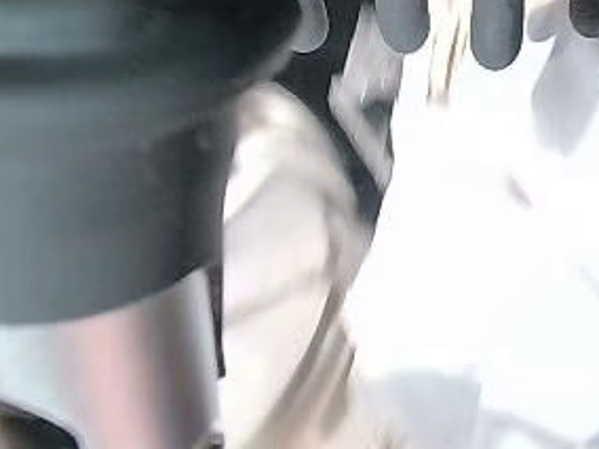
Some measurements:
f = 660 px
depth reading for the spot at pixel (190, 256) (metres) = 0.071
the spot at pixel (167, 270) distance from lens (metres) = 0.070
the spot at pixel (30, 315) / the spot at pixel (131, 386) distance (metres) = 0.013
the spot at pixel (7, 439) camera depth (metres) = 0.079
the spot at pixel (131, 386) distance to camera (metres) = 0.075
depth of the spot at pixel (30, 315) (metres) = 0.069
the spot at pixel (186, 256) observed depth (metres) = 0.071
